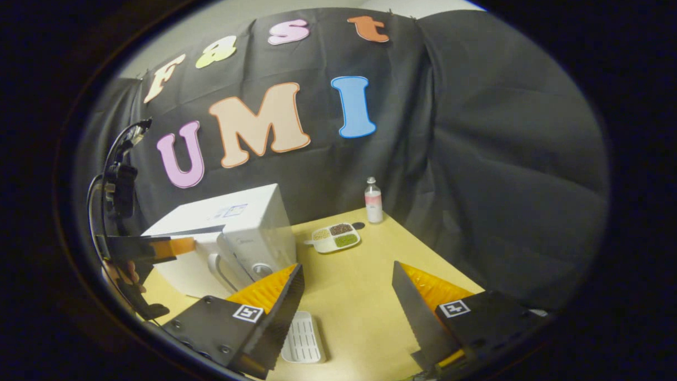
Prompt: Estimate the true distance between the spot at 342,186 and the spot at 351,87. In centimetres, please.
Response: Approx. 45.8 cm

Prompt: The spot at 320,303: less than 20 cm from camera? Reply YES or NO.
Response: NO

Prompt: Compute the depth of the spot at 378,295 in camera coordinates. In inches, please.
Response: Approx. 12.6 in

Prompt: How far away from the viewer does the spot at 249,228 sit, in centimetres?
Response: Approx. 25.7 cm

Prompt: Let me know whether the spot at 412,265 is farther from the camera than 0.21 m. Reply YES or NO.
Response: YES

